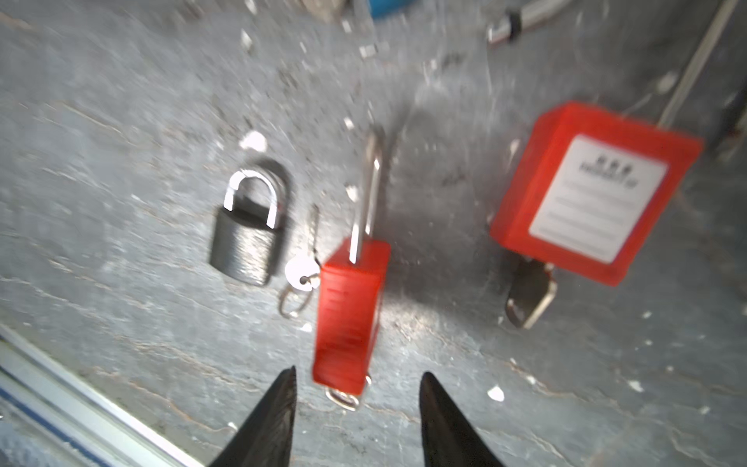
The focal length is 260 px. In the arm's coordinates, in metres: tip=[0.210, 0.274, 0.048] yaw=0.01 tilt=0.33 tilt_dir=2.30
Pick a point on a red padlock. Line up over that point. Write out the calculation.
Red padlock: pixel (354, 273)
Where the gripper would land: (354, 383)
Offset right in the picture ~ 0.000 m
Offset up in the picture ~ 0.039 m
Picture right, in the arm's axes = (cos(yaw), sin(yaw)) = (cos(0.01), sin(0.01)) = (1.000, 0.010)
Picture up, in the arm's axes = (-sin(yaw), cos(yaw)) = (-0.010, 1.000)
Move = offset right * picture right + offset up * picture up = 0.000 * (1.000, 0.010) + 0.039 * (-0.010, 1.000) = (0.000, 0.039) m
New position = tip + move = (0.210, 0.274) + (0.000, 0.039) = (0.210, 0.313) m
Distance to move = sqrt(0.000**2 + 0.039**2) = 0.039 m
Lined up already (within 0.02 m)? 0.039 >= 0.02, so no
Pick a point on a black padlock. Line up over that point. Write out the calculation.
Black padlock: pixel (245, 236)
Where the gripper would land: (354, 383)
Offset right in the picture ~ -0.056 m
Offset up in the picture ~ 0.043 m
Picture right, in the arm's axes = (cos(yaw), sin(yaw)) = (cos(0.01), sin(0.01)) = (1.000, 0.010)
Picture up, in the arm's axes = (-sin(yaw), cos(yaw)) = (-0.010, 1.000)
Move = offset right * picture right + offset up * picture up = -0.056 * (1.000, 0.010) + 0.043 * (-0.010, 1.000) = (-0.056, 0.042) m
New position = tip + move = (0.210, 0.274) + (-0.056, 0.042) = (0.154, 0.316) m
Distance to move = sqrt((-0.056)**2 + 0.042**2) = 0.070 m
Lined up already (within 0.02 m)? 0.070 >= 0.02, so no
